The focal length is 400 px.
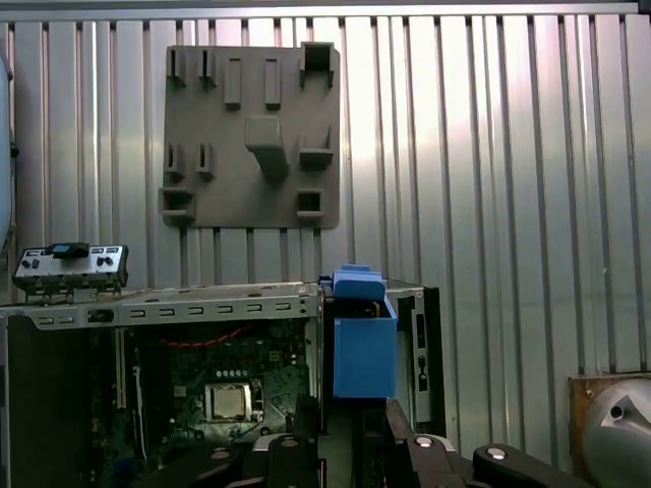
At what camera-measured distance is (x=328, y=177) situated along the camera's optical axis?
0.478 m

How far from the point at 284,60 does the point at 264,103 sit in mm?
60

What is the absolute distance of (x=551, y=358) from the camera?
487 millimetres

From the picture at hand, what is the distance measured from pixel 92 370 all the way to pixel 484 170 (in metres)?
0.516

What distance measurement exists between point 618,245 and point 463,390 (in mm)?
266

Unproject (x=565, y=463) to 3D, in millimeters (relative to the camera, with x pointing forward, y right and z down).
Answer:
(484, 291, 260)

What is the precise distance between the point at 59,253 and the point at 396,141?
0.371m

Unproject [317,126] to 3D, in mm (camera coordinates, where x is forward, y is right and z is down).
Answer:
(477, -10, -145)

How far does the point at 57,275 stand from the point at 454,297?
411mm

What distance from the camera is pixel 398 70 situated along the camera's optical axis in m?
0.493

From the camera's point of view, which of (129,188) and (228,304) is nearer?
(228,304)

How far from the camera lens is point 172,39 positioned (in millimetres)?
482

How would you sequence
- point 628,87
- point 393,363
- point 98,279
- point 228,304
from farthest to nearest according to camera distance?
point 628,87 → point 98,279 → point 228,304 → point 393,363

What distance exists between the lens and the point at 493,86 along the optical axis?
497 millimetres

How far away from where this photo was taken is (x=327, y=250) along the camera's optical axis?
0.480 m

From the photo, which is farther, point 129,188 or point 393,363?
point 129,188

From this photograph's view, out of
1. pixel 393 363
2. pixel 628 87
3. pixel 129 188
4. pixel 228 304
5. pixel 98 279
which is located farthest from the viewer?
pixel 628 87

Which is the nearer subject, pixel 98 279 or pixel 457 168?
pixel 98 279

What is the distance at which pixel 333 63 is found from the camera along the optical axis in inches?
18.61

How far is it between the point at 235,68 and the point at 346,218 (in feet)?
0.715

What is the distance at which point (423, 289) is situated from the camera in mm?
316

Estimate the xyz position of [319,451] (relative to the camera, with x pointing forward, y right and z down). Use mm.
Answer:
(129, -2, 66)

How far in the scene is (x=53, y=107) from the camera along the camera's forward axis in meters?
0.474
